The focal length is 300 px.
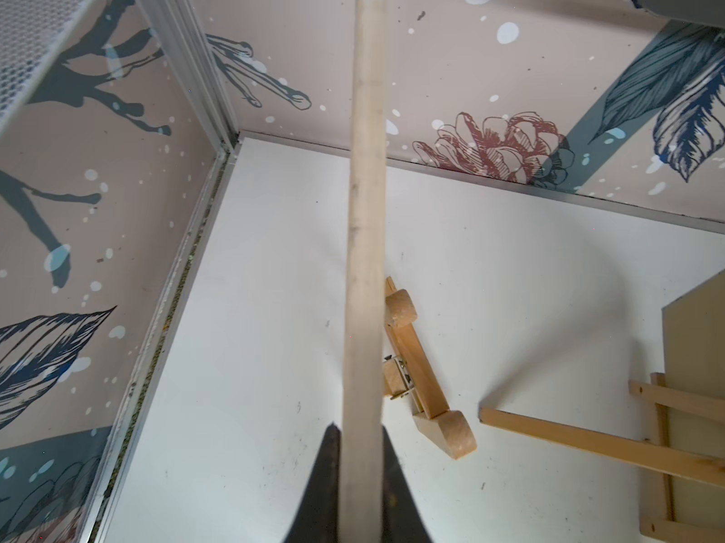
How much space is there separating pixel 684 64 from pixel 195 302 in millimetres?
665

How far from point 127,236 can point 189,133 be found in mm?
183

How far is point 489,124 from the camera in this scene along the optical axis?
1.524 feet

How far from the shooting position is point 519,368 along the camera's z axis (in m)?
0.439

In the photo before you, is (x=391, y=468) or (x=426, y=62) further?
(x=426, y=62)

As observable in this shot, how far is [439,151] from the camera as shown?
52.5cm

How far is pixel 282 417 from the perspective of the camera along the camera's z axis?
39.0cm

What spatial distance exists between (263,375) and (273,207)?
0.238m

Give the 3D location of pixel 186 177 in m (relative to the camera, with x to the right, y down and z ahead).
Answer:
(-0.284, -0.143, 0.481)

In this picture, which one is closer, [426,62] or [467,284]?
[426,62]

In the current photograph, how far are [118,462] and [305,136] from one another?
1.757 feet

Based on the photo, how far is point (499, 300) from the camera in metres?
0.466

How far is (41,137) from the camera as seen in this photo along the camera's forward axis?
262mm

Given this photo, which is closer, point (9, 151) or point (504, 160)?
point (9, 151)

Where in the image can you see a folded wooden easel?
[419, 376]

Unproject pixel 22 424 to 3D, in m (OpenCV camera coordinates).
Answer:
(-0.333, 0.141, 0.292)

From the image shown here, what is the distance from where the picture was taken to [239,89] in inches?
18.52

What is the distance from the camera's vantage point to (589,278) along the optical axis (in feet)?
1.606
